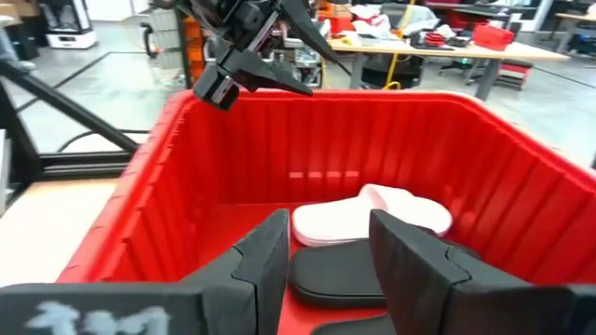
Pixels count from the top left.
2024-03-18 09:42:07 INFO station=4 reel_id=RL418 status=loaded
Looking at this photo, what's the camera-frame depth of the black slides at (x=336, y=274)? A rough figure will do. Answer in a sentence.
The distance between the lens and the black slides at (x=336, y=274) is 0.37 m.

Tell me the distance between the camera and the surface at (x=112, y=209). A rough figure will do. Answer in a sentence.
The depth of the surface at (x=112, y=209) is 0.21 m.

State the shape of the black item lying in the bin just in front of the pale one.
It is flat and elongated with rounded ends.

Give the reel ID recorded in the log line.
RL418

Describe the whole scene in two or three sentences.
A red plastic bin holds a few flat, rounded items, some black and one pale pink or white, with dark gripper fingers in the foreground. Another black robotic gripper hangs over the far side of the bin. Behind it is a bright workshop-like room with a cluttered table and assorted equipment.

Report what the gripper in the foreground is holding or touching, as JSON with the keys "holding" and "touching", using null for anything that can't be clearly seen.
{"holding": null, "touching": null}

